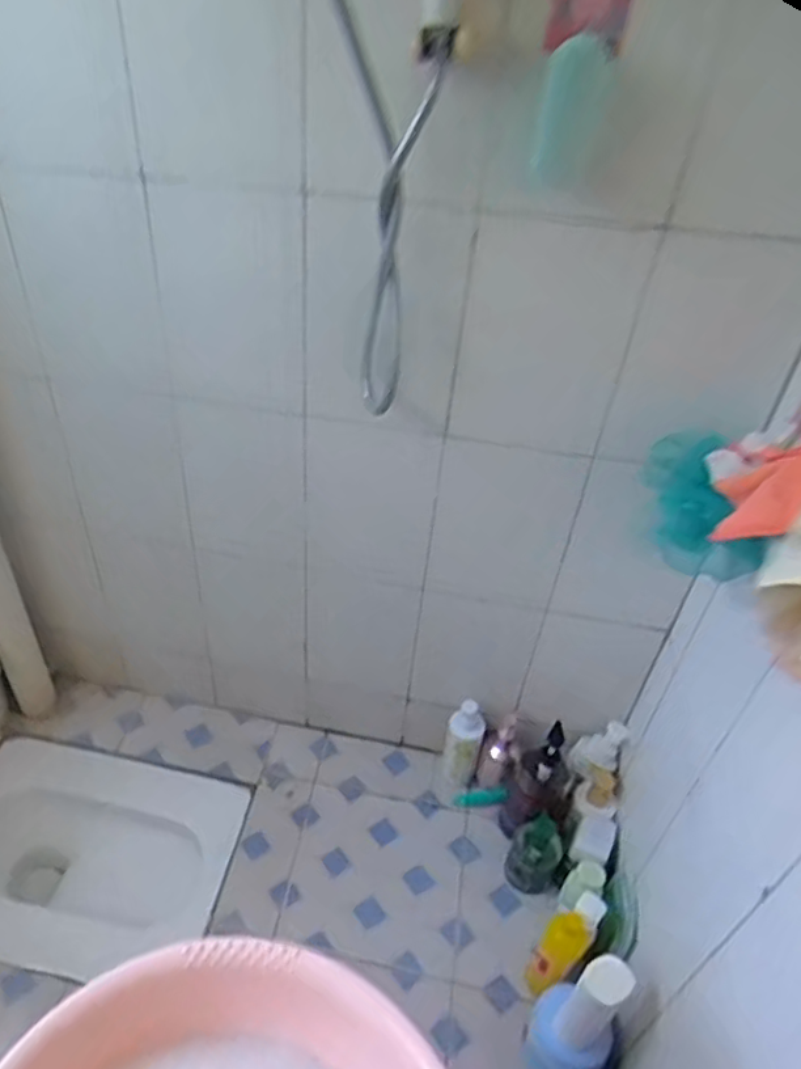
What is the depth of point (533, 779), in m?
1.210
